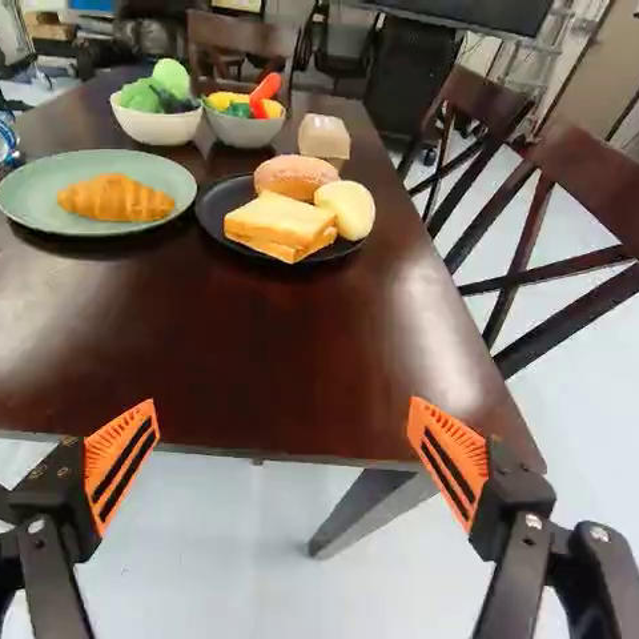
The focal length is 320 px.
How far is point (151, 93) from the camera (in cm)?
54.4
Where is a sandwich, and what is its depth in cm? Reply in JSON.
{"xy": [277, 222], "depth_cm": 37.3}
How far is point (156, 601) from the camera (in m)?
0.688
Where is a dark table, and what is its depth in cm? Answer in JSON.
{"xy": [245, 352], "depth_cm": 30.4}
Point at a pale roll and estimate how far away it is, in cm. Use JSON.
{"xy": [348, 208], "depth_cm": 42.6}
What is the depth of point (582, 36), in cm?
307.6
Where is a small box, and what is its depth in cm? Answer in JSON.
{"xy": [322, 137], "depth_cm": 58.0}
